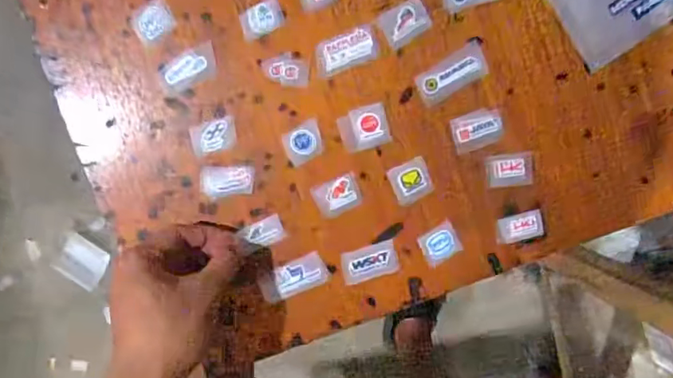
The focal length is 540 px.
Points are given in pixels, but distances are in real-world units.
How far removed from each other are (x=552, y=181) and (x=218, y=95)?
0.935 feet

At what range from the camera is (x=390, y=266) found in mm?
453

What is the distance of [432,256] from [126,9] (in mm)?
320

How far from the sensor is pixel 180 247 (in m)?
0.403

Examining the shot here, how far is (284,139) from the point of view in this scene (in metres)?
0.443

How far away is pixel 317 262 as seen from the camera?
0.452 metres

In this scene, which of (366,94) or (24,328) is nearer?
(366,94)

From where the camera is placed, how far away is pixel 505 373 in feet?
4.280

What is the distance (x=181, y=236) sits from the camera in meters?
0.408

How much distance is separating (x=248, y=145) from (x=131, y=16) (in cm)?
13.8

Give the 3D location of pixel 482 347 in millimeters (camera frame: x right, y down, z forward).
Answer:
(358, 389, 1328)

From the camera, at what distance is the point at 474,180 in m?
0.451

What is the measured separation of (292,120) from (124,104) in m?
0.136

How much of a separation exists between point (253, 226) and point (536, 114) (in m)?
0.251

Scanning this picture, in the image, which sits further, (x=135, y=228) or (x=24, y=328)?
(x=24, y=328)

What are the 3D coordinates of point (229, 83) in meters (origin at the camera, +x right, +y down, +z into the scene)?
(-0.087, -0.086, 0.440)

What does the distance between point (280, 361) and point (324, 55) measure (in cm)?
25.5

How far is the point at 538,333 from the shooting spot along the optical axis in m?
1.251

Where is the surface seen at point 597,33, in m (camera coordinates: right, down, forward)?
(0.214, -0.127, 0.443)

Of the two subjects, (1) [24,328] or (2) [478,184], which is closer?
(2) [478,184]

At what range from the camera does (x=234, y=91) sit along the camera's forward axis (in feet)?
1.445
